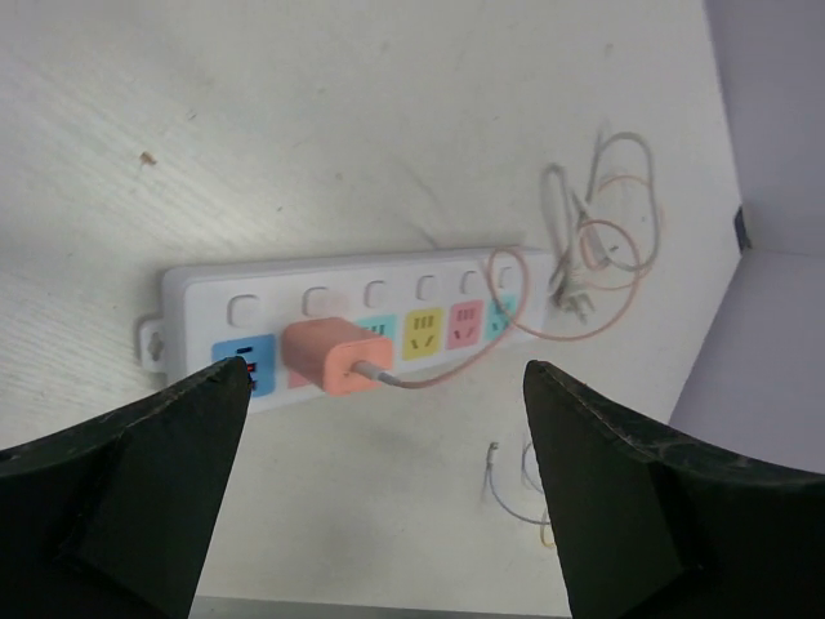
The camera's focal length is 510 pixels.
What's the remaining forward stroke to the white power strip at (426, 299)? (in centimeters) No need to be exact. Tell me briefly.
14 cm ahead.
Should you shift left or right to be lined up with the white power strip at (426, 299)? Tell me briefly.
Confirmed: right.
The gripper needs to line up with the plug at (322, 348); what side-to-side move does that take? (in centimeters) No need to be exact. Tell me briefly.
About 3 cm to the left, I think.
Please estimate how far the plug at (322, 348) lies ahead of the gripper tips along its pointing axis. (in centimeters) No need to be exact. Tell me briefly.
6 cm ahead.
